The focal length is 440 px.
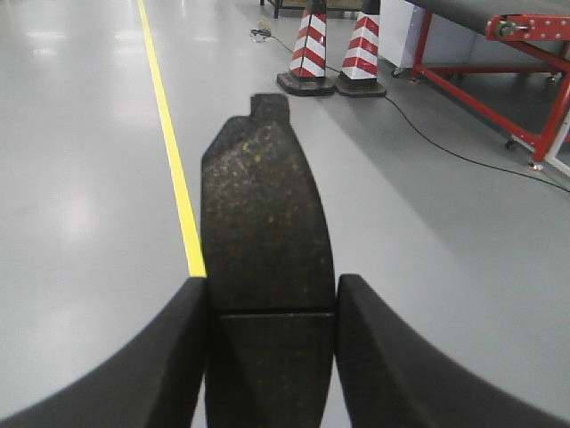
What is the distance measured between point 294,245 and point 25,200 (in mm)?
1936

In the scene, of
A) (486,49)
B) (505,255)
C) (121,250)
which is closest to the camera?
(121,250)

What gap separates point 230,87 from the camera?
2.990 m

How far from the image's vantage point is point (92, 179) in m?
1.928

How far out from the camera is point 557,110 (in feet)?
7.301

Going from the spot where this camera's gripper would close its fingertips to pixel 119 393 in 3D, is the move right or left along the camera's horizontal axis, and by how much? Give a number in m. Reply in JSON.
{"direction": "left", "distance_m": 0.024}

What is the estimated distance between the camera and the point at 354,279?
137mm

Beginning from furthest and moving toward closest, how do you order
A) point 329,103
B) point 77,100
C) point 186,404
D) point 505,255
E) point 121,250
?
point 329,103 → point 77,100 → point 505,255 → point 121,250 → point 186,404

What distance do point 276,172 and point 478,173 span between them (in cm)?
243.8

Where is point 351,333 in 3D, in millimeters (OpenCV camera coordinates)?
(18, 32, 102)

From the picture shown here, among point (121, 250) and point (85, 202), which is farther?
point (85, 202)

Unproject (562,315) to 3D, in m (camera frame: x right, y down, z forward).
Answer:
(0.995, 0.413, 1.516)

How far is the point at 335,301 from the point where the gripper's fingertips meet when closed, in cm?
1.9

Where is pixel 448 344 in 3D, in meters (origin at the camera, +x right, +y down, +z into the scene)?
(0.544, 0.464, 1.371)

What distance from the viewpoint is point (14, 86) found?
8.943 ft

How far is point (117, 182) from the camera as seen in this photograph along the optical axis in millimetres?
1929

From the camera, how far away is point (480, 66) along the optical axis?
3564 mm

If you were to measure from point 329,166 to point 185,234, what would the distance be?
0.901m

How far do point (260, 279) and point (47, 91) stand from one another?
299.3 centimetres

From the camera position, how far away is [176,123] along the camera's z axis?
246.4 centimetres

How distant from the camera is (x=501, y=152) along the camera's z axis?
253.0 centimetres

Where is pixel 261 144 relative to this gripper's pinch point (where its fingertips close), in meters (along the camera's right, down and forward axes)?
(-0.004, -0.045, 0.007)

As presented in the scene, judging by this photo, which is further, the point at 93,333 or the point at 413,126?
the point at 413,126

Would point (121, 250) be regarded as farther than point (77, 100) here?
No

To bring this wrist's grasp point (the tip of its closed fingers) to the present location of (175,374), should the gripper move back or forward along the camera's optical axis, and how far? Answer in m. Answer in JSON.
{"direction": "back", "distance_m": 0.044}

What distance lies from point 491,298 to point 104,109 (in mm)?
2175

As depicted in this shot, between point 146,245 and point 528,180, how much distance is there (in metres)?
1.922
